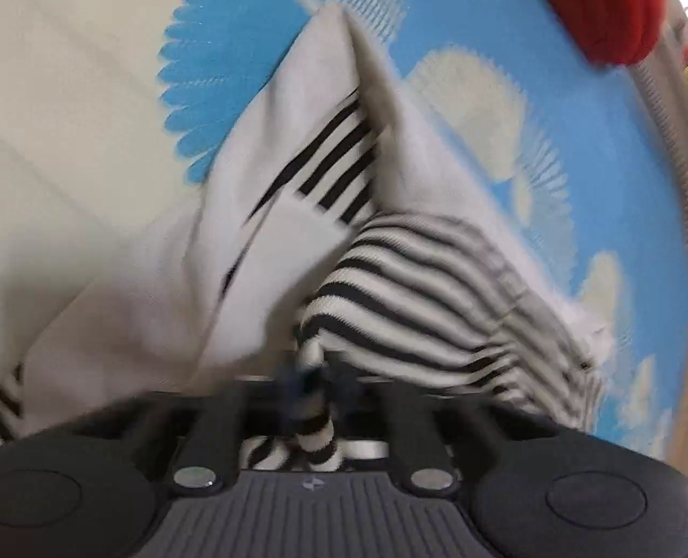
> Calculate the distance from the point at (508, 448) to the point at (454, 41).
(a) 61.0in (b) 6.2in (c) 13.3in (d) 28.5in
c
> Depth check: which is nearer the camera, the point at (77, 117) or the point at (454, 41)?
(a) the point at (77, 117) (b) the point at (454, 41)
a
> The point at (293, 188) vs the point at (508, 448), which is nearer the lens?
(a) the point at (293, 188) (b) the point at (508, 448)
b
> Depth to the point at (182, 143), please.
(a) 3.8in (b) 7.0in
b
